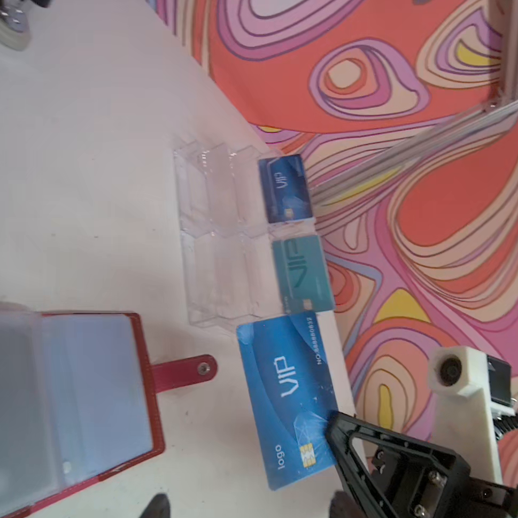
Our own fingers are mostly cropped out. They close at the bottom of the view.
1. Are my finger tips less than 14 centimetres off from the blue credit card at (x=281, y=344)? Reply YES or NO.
YES
